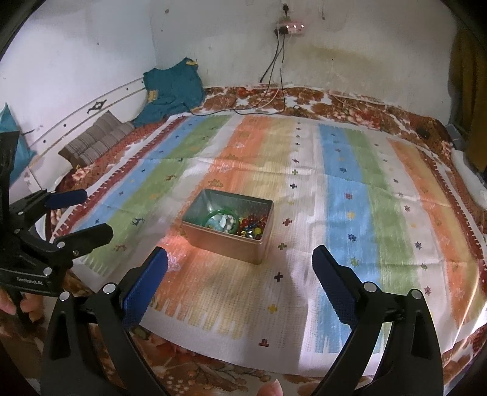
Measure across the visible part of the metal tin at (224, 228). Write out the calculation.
Real size ≈ 11.3 cm
Edges: (218, 253), (234, 194)
Size in the image = √((234 - 218)² + (253 - 194)²) = 61 px
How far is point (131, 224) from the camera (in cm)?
37.6
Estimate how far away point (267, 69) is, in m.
0.93
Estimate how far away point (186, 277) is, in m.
0.29
